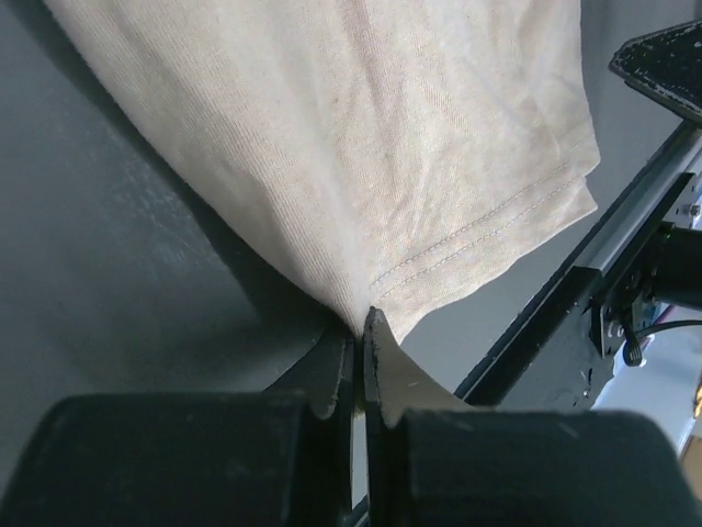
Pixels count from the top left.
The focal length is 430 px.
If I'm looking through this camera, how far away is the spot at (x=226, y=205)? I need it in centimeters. 10.6 centimeters
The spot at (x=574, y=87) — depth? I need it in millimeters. 198 millimeters
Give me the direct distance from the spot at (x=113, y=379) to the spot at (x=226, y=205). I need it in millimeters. 51 millimeters
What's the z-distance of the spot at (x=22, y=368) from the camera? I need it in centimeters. 9.2 centimeters
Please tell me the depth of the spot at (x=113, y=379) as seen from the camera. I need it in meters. 0.105 meters
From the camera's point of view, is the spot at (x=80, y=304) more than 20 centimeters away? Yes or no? no
